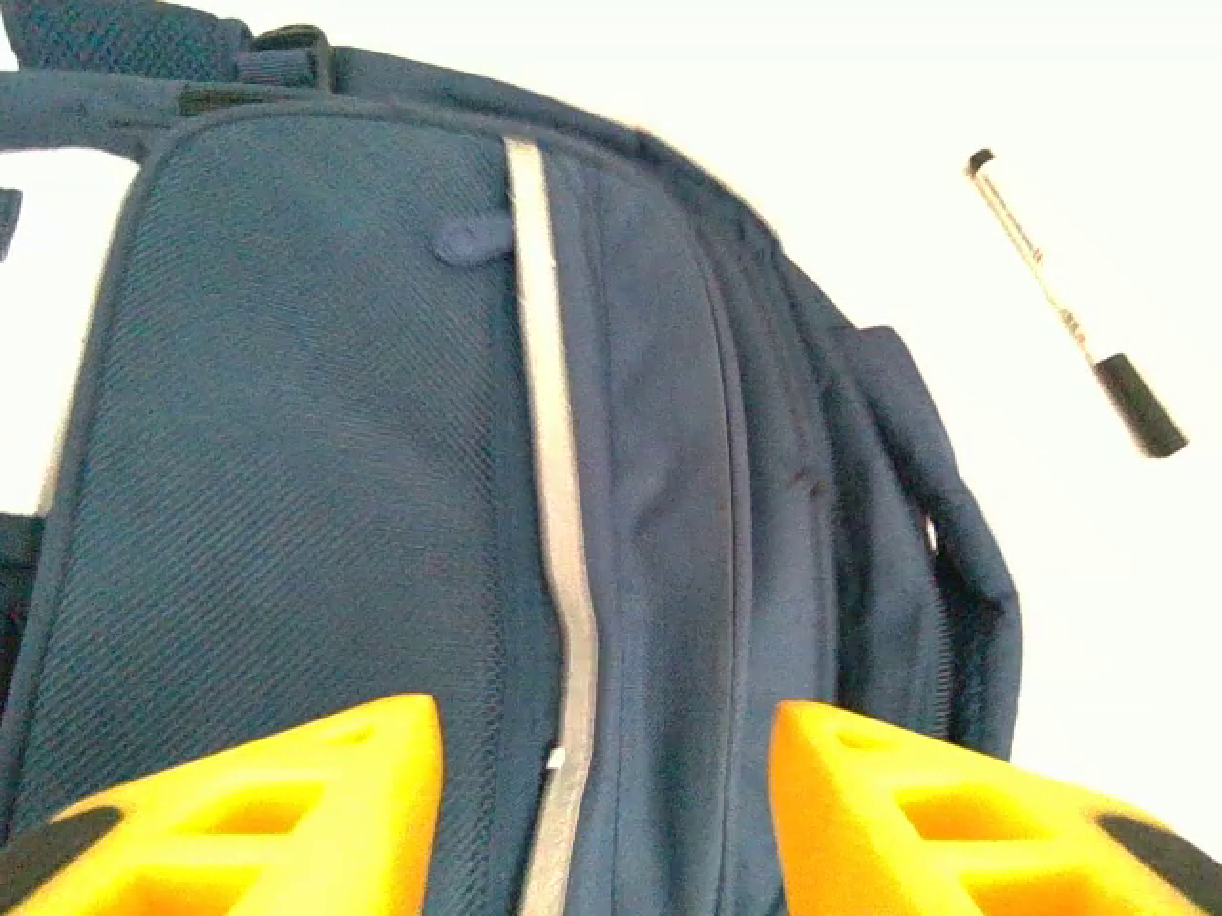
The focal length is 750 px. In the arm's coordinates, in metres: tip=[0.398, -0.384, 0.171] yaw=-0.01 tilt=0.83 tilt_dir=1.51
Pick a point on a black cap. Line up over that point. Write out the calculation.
Black cap: pixel (1140, 407)
Where the gripper would land: (582, 748)
Gap right in the image ≈ 0.212 m
Gap up in the image ≈ 0.122 m
Image right, in the arm's axes = (cos(yaw), sin(yaw)) = (cos(-0.01), sin(-0.01)) = (1.000, -0.010)
Image up, in the arm's axes = (-sin(yaw), cos(yaw)) = (0.010, 1.000)
Move = gap right × image right + gap up × image up = 0.212 × (1.000, -0.010) + 0.122 × (0.010, 1.000) = (0.213, 0.120) m
Target = tip + move = (0.398, -0.384) + (0.213, 0.120) = (0.611, -0.264) m
Length of the move = √(0.213² + 0.120²) = 0.244 m
Lined up to begin with (within 0.02 m)? 0.244 ≥ 0.02, so no
